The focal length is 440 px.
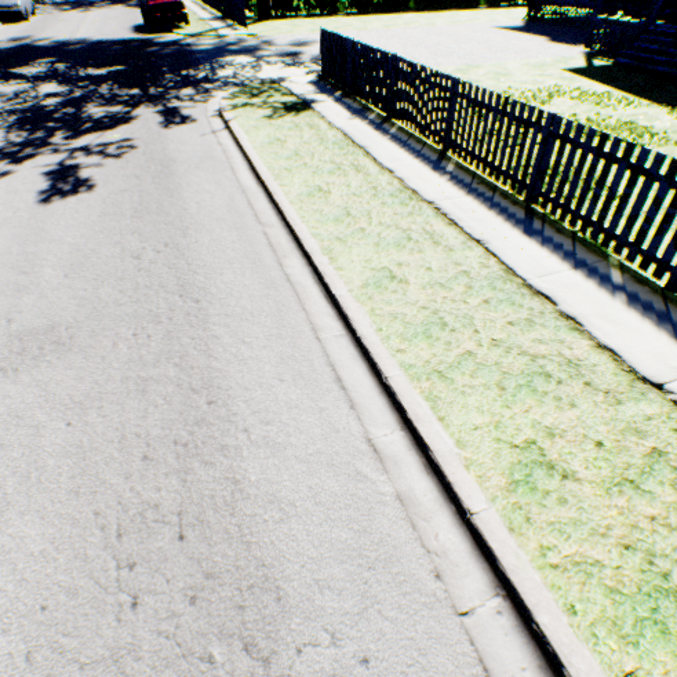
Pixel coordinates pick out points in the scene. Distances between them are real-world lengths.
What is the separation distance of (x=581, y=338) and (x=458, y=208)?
297cm

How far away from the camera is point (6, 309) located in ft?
16.0

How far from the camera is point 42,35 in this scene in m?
22.0

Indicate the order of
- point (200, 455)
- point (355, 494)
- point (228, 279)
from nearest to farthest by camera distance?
1. point (355, 494)
2. point (200, 455)
3. point (228, 279)

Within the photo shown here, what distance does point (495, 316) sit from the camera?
453 centimetres

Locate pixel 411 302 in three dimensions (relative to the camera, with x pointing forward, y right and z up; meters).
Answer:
(4.73, 0.78, 0.38)

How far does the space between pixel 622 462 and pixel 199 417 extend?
3.30 metres

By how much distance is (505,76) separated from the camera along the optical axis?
541 inches

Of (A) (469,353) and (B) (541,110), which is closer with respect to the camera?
(A) (469,353)

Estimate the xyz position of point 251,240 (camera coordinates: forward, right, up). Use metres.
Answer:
(6.04, -1.19, 1.34)

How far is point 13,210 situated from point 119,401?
4.94 meters

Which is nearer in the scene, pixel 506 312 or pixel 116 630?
pixel 116 630

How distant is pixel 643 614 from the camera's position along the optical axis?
8.13 feet

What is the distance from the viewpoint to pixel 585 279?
504cm

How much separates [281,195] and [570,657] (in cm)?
637

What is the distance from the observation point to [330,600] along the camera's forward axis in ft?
8.72

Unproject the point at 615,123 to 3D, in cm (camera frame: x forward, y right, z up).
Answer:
(983, 619, 481)

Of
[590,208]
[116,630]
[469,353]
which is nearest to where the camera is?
[116,630]

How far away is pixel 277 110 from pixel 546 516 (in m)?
10.5

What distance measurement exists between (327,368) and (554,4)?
29327mm

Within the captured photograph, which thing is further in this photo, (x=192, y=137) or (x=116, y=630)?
(x=192, y=137)

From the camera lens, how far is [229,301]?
4979 millimetres

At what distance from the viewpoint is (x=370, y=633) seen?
8.29 feet
